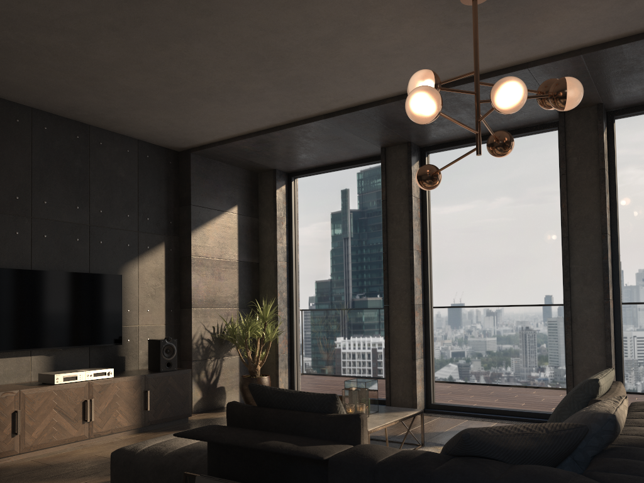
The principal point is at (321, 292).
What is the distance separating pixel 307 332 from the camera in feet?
23.8

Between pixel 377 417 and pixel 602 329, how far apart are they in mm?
2388

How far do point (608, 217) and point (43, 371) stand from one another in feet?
17.7

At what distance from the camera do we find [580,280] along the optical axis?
519 centimetres

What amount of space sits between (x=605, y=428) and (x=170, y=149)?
564 cm

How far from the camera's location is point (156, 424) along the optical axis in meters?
5.53

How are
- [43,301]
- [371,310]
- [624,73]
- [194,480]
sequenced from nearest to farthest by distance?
[194,480], [624,73], [43,301], [371,310]

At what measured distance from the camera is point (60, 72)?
14.4ft

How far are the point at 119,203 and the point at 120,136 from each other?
0.71m

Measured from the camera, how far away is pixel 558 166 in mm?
5568

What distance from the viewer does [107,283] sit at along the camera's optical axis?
220 inches

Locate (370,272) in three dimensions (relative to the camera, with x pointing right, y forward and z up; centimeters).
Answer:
(58, 675, 24)

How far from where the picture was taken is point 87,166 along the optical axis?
5544mm

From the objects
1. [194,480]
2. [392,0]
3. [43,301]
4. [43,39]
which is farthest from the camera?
[43,301]

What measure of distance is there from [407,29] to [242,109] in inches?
76.8

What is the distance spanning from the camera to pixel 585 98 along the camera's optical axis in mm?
4973

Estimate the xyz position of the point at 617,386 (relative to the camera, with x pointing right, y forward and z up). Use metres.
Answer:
(1.68, 3.17, -0.54)

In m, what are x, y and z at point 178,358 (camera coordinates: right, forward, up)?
(-1.66, 6.44, -0.77)

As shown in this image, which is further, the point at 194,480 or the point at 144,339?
the point at 144,339

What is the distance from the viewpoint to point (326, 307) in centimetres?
710

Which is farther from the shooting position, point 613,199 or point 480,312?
point 480,312

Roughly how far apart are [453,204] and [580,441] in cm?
441
